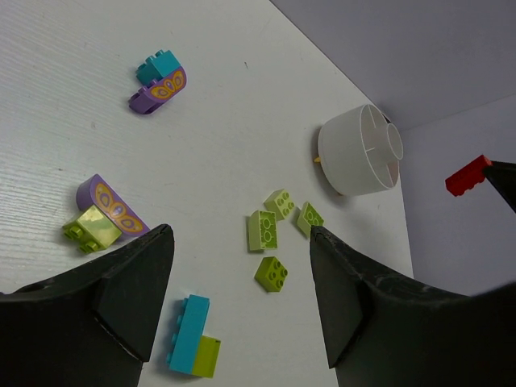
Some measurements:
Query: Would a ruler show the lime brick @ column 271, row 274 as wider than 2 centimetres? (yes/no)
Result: yes
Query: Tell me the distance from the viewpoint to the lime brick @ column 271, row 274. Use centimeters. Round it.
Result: 38 centimetres
